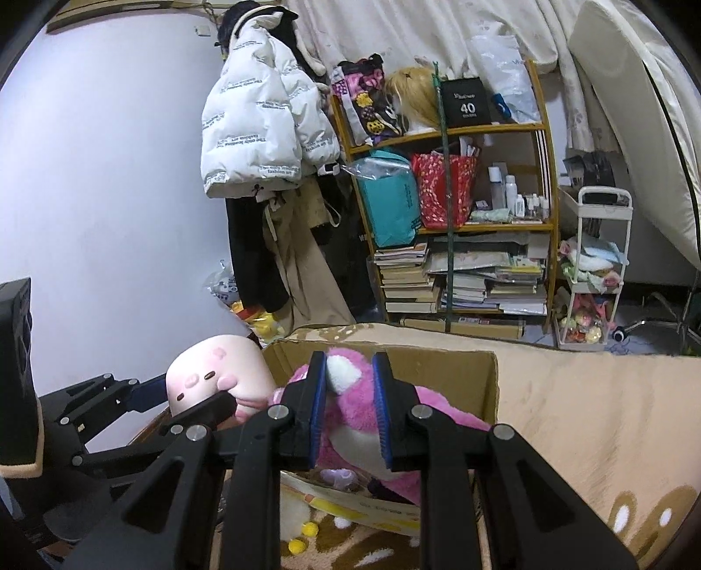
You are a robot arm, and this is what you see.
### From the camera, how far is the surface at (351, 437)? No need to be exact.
Maybe 0.10m.

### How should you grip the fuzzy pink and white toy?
Close your jaws gently around its soft body so the plush isn't snagged or torn.

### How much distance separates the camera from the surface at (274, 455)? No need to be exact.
The surface at (274, 455) sits about 0.06m away.

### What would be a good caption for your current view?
A robot gripper reaches toward plush toys in a cardboard box in a cluttered room.

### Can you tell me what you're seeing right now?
I see my black gripper in front of a cardboard box with plush toys on a tan blanket, with a cluttered shelf, a white cart and hanging clothes behind it.

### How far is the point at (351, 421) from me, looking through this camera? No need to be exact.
Somewhere near 0.11m.

